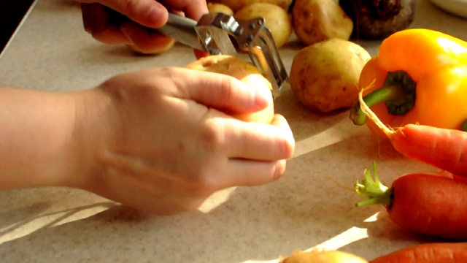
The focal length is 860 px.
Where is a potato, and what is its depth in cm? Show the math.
Pixel: (241, 74)
Endpoints: (209, 55), (273, 113)
Apparent size = √((273 − 209)² + (113 − 55)²) = 86 px
Real size ≈ 5.7 cm
Depth = focal length × real size / apparent size = 860 × 5.7 / 86 = 57.0 cm
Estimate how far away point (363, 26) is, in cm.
77.4
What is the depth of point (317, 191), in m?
0.579
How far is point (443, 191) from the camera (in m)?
0.548
